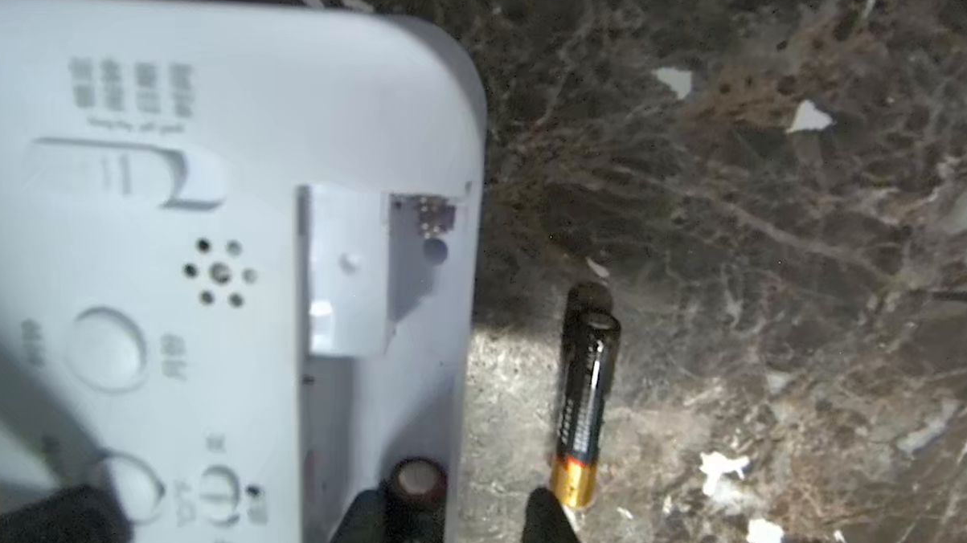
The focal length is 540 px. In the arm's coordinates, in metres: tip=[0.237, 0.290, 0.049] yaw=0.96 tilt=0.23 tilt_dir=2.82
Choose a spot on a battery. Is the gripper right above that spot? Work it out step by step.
Battery: pixel (589, 339)
Going straight down, the gripper lands at: (454, 509)
Error right in the picture ≈ 0.028 m
Error up in the picture ≈ 0.018 m
Picture right, in the arm's axes = (cos(yaw), sin(yaw)) = (cos(0.96), sin(0.96)) = (0.574, 0.819)
Picture up, in the arm's axes = (-sin(yaw), cos(yaw)) = (-0.819, 0.574)
Move = error right × picture right + error up × picture up = 0.028 × (0.574, 0.819) + 0.018 × (-0.819, 0.574) = (0.001, 0.033) m
New position = tip + move = (0.237, 0.290) + (0.001, 0.033) = (0.238, 0.323) m
Distance to move = √(0.001² + 0.033²) = 0.033 m
Lined up (within 0.02 m)? 0.033 ≥ 0.02, so no
